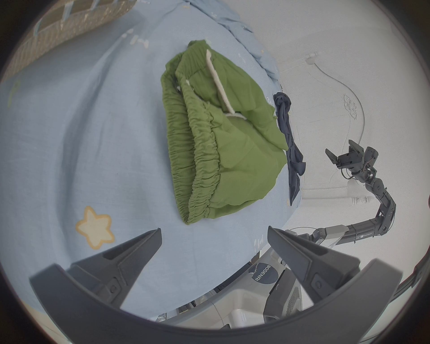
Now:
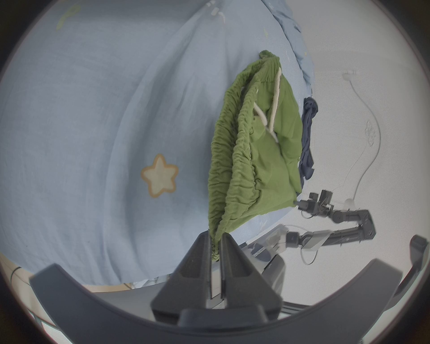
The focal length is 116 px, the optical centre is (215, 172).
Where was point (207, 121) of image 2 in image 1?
[132, 157]
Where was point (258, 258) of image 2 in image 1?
[260, 281]
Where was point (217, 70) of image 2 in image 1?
[139, 97]
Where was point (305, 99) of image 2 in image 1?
[274, 95]
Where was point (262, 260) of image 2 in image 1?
[266, 282]
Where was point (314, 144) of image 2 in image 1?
[298, 137]
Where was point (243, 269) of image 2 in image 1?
on the gripper
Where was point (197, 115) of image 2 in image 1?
[119, 154]
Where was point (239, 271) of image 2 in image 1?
on the gripper
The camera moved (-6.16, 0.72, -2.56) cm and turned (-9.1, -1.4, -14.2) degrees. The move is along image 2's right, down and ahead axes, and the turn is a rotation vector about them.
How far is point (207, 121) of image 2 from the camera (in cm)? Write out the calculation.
In image 1: (132, 157)
Lens distortion: too large to triangulate
Depth ≈ 12.1 cm
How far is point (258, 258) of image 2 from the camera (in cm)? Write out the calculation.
In image 1: (260, 281)
Lens distortion: too large to triangulate
Depth ≈ 25.0 cm
